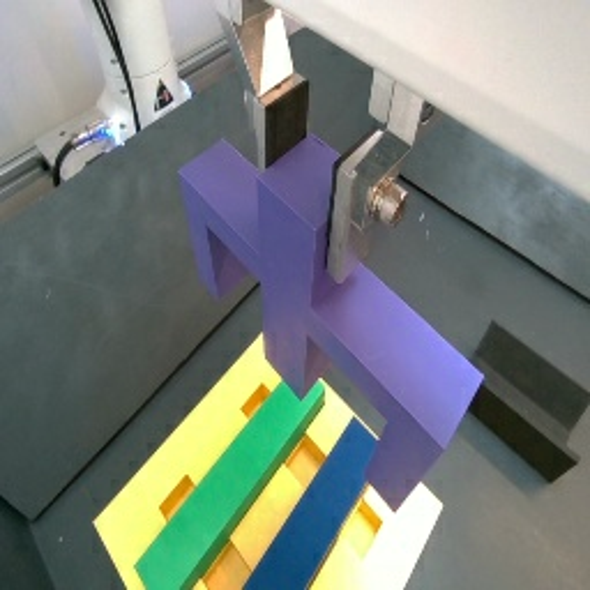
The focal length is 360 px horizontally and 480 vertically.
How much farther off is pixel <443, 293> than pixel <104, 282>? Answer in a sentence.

The difference in camera distance, pixel <443, 293> minus pixel <104, 282>, is 112 millimeters.

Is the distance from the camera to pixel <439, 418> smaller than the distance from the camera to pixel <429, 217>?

Yes

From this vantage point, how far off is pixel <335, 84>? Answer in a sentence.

Pixel <335, 84> appears at a camera distance of 606 millimeters.

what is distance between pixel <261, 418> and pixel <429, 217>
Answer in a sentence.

The Euclidean distance from pixel <261, 418> to pixel <429, 217> measures 409 millimeters.

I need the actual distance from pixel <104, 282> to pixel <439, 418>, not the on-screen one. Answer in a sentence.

The distance from pixel <104, 282> to pixel <439, 418> is 386 millimeters.

